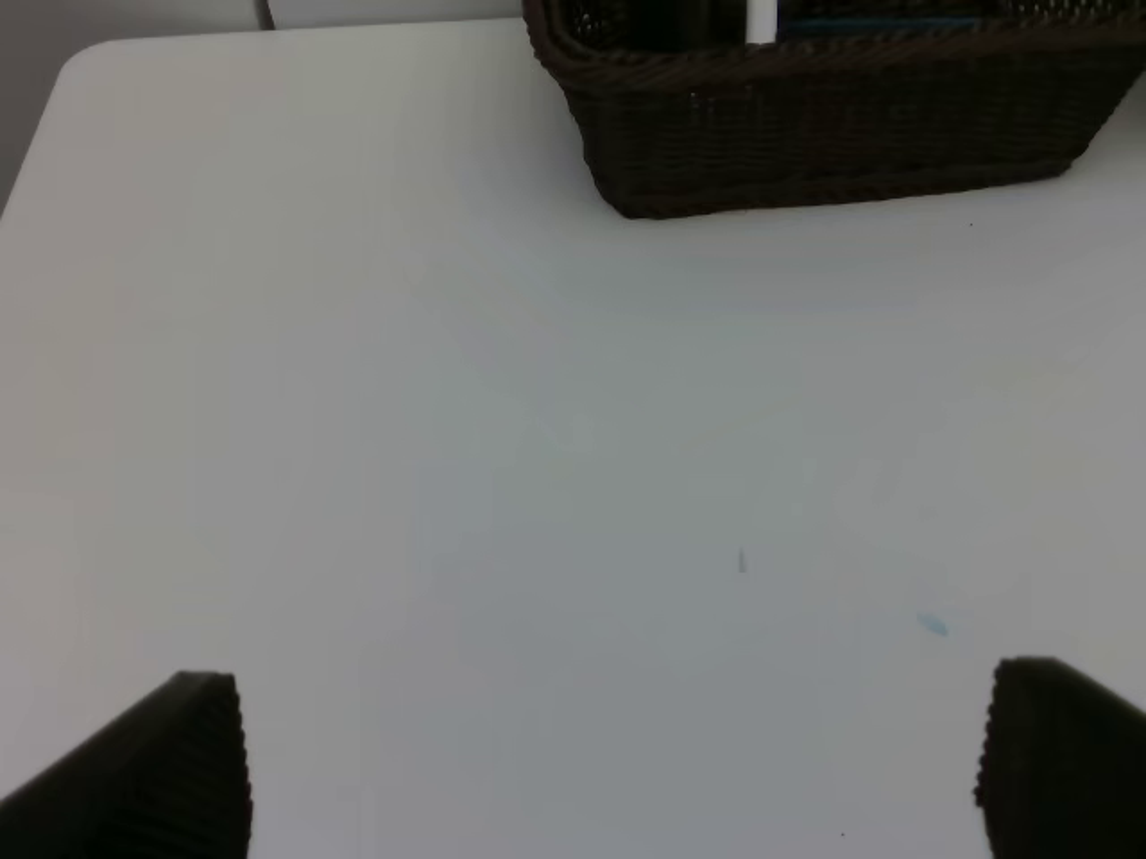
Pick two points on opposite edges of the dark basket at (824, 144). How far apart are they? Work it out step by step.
Physical span ≈ 24.1 cm
Edge pixels: (570, 110), (1114, 110)
Span in the image = 1114 − 570 = 544 px
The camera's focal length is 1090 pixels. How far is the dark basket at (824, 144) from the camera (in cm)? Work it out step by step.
Distance = focal length × physical span / span in the image = 1090 × 24.1 / 544 = 48.3 cm
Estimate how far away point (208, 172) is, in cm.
55.6
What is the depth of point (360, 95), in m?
0.587
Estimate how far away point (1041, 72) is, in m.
0.464
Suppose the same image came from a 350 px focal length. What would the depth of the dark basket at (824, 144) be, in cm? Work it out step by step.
Distance = focal length × physical span / span in the image = 350 × 24.1 / 544 = 15.5 cm
